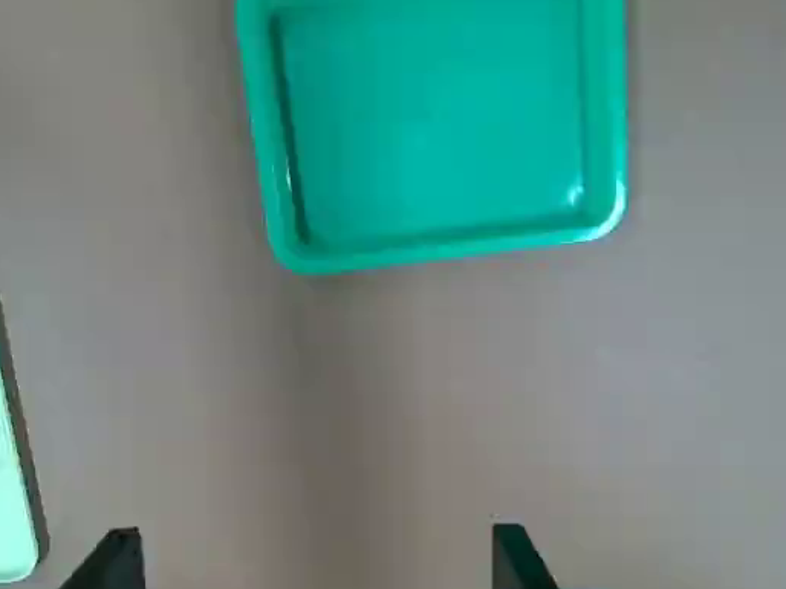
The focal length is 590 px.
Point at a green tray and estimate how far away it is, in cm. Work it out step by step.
Position in the image: (436, 95)
Edges: (252, 125), (624, 79)
Apparent size = √((624 - 252)² + (125 - 79)²) = 375 px
Actual size ≈ 33.5 cm
Depth = focal length · actual size / apparent size = 590 · 33.5 / 375 = 52.7 cm
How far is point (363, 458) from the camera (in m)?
0.62
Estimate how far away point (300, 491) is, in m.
0.63
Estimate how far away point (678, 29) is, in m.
0.54
